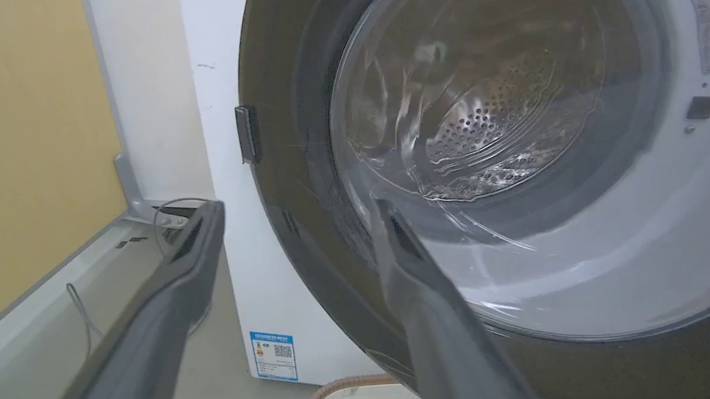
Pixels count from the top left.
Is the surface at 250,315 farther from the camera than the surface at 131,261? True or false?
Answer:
False
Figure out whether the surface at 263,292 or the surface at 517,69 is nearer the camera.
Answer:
The surface at 517,69 sits closer.
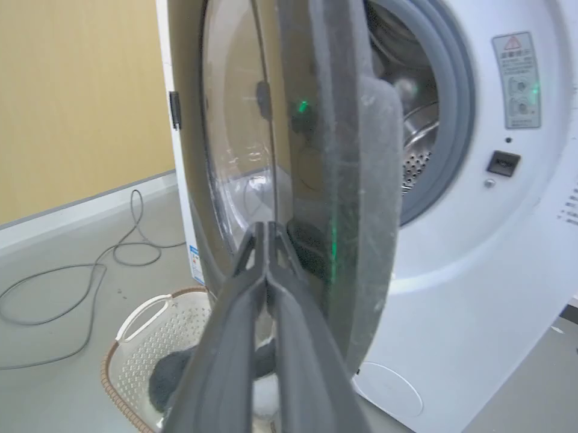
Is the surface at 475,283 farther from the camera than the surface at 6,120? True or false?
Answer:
False
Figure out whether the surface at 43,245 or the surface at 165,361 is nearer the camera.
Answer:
The surface at 165,361 sits closer.
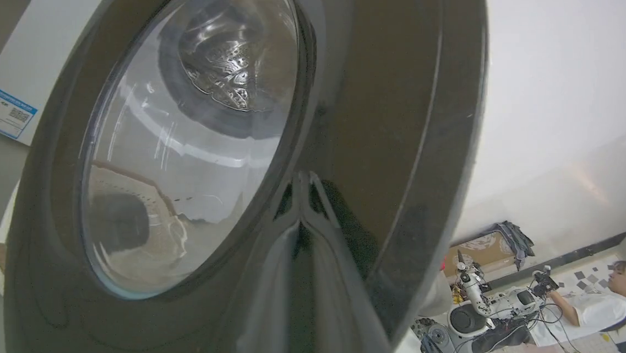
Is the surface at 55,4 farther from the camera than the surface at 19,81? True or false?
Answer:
False
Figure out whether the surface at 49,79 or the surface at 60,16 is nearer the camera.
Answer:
The surface at 60,16 sits closer.
